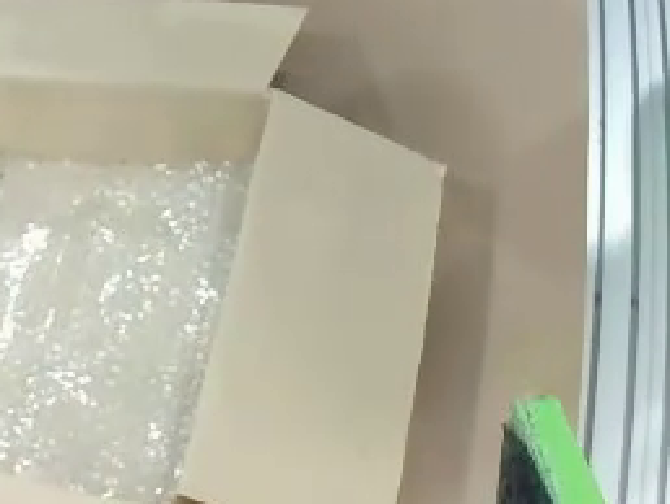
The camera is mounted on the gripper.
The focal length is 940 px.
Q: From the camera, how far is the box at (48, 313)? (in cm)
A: 60.3 cm
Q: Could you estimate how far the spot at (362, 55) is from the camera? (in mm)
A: 685 mm
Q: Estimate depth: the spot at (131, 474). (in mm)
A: 546 mm
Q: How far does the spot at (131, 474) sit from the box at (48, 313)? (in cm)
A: 12.9 cm
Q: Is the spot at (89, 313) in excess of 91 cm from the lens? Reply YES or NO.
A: NO
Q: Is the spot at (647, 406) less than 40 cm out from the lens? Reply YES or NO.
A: NO
